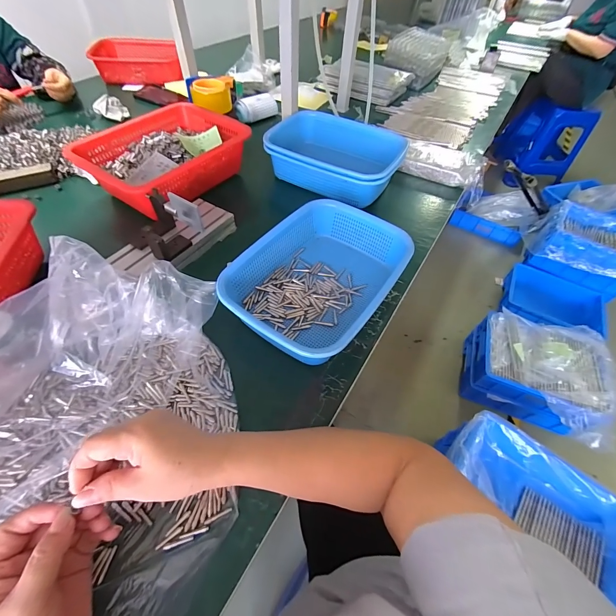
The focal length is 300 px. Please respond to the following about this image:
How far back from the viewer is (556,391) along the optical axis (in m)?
0.970

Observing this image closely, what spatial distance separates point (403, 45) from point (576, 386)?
1.268 meters

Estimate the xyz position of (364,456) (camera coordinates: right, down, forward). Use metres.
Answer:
(0.060, 0.158, 0.320)

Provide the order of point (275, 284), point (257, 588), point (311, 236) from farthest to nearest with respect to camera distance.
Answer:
point (257, 588) > point (311, 236) > point (275, 284)

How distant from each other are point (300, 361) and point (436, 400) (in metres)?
0.946

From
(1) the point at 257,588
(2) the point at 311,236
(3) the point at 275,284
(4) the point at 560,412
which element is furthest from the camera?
(4) the point at 560,412

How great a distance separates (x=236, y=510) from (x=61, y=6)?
1.930m

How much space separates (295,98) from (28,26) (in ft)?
4.289

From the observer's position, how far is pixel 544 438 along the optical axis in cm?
111.8

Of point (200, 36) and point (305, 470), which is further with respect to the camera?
point (200, 36)

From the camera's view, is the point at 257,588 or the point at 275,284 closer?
the point at 275,284

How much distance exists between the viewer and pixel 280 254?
1.704ft

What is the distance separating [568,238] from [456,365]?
80.1cm

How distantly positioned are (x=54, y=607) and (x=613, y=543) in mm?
1104

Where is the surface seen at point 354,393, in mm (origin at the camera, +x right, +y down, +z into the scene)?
(176, 323, 1135)

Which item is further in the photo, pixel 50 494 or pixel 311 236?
pixel 311 236

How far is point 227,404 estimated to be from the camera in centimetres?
38.6

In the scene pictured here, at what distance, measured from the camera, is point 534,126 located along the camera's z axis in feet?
6.464

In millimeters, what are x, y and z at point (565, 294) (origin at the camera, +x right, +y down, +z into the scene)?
(1282, -69, 1497)

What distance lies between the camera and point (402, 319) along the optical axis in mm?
1329

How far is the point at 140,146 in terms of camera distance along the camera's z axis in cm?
62.4

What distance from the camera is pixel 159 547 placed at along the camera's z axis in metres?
0.305

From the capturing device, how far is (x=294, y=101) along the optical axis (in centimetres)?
69.8
